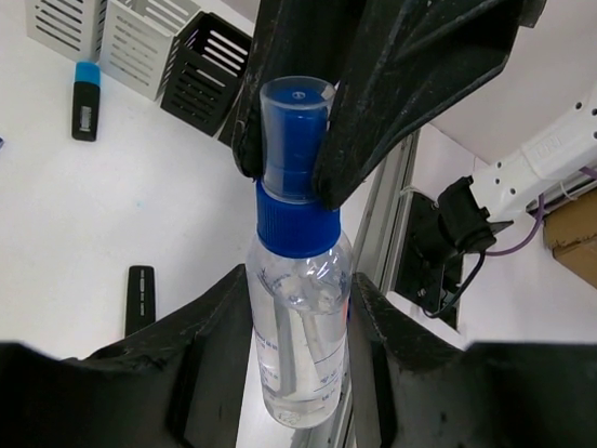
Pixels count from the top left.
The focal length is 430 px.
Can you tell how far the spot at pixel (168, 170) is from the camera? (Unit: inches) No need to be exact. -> The depth is 20 inches.
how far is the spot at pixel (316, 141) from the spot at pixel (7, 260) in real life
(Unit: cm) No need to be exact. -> 40 centimeters
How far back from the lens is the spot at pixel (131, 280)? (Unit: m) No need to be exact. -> Around 0.42 meters.
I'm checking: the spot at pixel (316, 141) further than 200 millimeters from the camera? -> No
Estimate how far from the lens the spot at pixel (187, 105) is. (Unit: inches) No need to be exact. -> The camera is 21 inches from the spot at pixel (187, 105).
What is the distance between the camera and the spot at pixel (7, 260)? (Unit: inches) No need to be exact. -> Somewhere near 15 inches.
